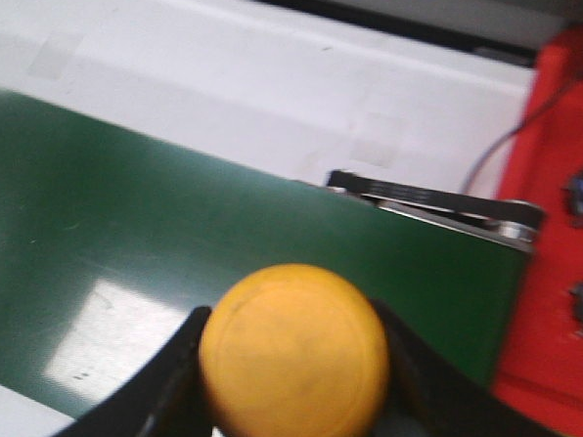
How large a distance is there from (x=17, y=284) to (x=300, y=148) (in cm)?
19.6

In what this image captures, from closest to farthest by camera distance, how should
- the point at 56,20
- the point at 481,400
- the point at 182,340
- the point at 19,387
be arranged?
the point at 481,400, the point at 182,340, the point at 19,387, the point at 56,20

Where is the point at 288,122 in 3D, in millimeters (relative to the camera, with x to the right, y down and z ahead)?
(-3, -71, 354)

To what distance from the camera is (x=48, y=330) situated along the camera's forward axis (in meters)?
0.245

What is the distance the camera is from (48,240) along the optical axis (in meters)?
0.262

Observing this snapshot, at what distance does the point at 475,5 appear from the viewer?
12.71 inches

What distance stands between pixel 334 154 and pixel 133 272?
6.38 inches

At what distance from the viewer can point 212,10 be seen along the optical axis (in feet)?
1.301

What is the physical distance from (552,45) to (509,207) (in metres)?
0.148

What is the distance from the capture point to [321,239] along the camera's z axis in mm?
248

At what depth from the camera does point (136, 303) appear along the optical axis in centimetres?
24.6

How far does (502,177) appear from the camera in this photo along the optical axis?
29.5cm

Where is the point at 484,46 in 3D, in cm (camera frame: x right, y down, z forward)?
(14.3, -12.7, 36.0)

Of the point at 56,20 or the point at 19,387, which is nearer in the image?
the point at 19,387

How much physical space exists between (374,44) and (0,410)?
36.0 cm

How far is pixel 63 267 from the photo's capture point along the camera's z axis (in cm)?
25.5

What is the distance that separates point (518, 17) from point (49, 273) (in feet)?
1.071

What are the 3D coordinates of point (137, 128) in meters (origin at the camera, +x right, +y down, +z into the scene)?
(-0.117, -0.068, 0.363)

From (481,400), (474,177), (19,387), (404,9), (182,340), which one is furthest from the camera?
(404,9)

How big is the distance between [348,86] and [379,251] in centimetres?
16.5

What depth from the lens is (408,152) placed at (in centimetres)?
33.8

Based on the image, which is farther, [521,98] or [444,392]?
[521,98]

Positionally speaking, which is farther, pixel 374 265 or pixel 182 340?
pixel 374 265
